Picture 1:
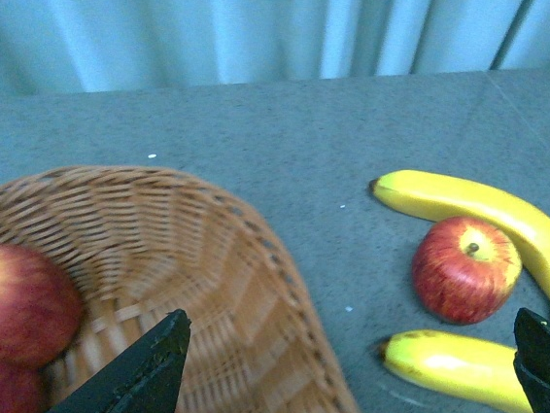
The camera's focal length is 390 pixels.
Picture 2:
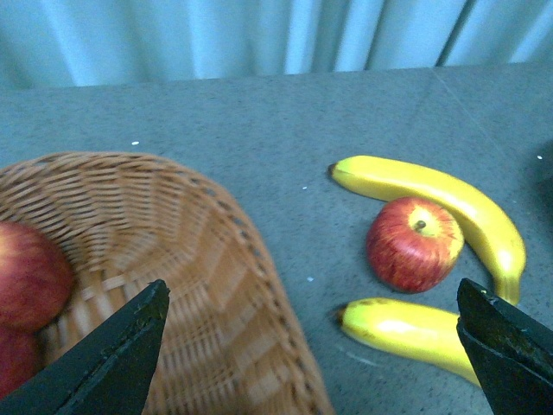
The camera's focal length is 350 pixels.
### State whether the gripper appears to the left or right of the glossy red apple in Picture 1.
right

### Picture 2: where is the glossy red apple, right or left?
left

